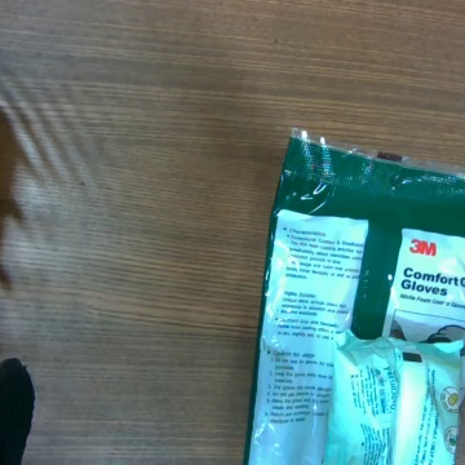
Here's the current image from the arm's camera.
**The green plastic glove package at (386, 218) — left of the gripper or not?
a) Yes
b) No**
b

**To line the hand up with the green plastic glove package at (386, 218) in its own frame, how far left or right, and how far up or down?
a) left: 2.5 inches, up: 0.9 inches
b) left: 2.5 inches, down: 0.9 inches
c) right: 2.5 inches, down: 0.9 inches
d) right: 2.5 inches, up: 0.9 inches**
c

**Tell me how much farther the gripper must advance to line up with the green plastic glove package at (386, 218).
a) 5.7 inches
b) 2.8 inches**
a

